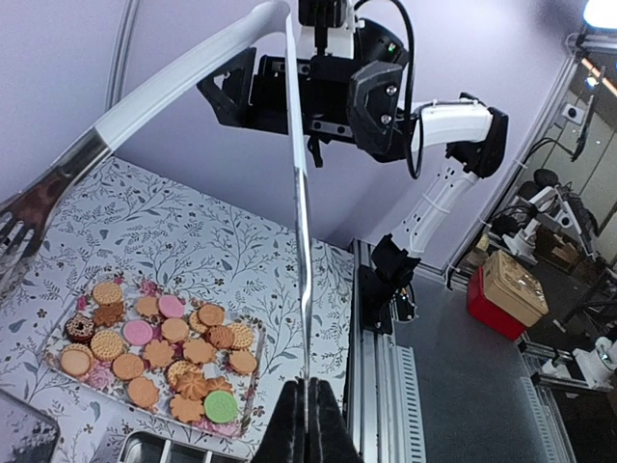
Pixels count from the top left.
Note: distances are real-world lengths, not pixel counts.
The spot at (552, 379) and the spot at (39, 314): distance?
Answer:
108.9 cm
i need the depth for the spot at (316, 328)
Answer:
56.8 cm
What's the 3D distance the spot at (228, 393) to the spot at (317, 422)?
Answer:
36.9 cm
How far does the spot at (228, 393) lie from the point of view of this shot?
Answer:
38.1 cm
